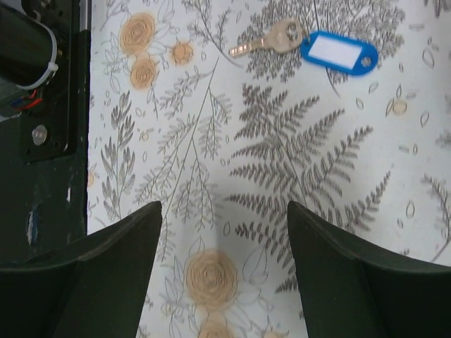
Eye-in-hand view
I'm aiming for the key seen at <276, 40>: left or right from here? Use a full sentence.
With the gripper as reference, the key seen at <276, 40> sits to the right.
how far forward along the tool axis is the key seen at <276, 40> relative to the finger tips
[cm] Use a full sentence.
The key seen at <276, 40> lies ahead of the gripper tips, along the gripper axis, by 11.4 centimeters.
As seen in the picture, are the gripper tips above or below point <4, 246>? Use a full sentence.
In the picture, the gripper tips are above point <4, 246>.
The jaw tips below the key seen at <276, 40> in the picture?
Yes.
